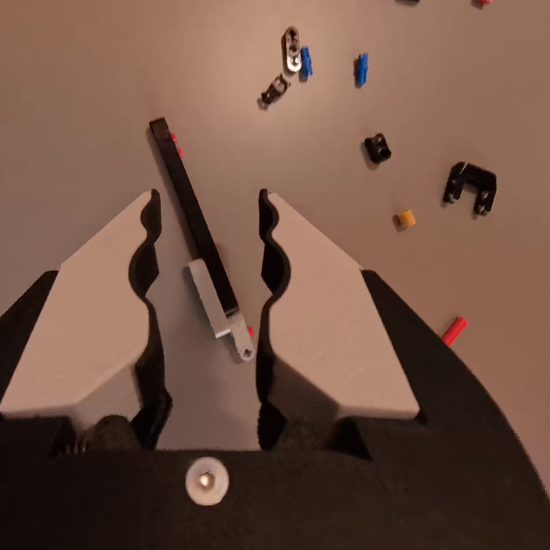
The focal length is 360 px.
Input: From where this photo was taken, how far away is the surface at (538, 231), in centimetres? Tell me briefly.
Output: From the viewpoint of this photo, the surface at (538, 231) is 24.6 centimetres away.
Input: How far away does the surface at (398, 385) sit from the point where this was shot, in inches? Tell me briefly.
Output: The estimated depth of the surface at (398, 385) from the camera is 2.9 inches.
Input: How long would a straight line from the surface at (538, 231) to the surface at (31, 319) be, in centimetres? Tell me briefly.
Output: From the surface at (538, 231) to the surface at (31, 319) it is 27.0 centimetres.
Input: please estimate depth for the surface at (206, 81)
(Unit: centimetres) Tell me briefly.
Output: The surface at (206, 81) lies at roughly 17.6 centimetres from the camera.
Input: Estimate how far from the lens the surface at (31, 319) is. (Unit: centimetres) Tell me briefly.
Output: The distance between the lens and the surface at (31, 319) is 7.1 centimetres.
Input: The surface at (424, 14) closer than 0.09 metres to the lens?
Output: no
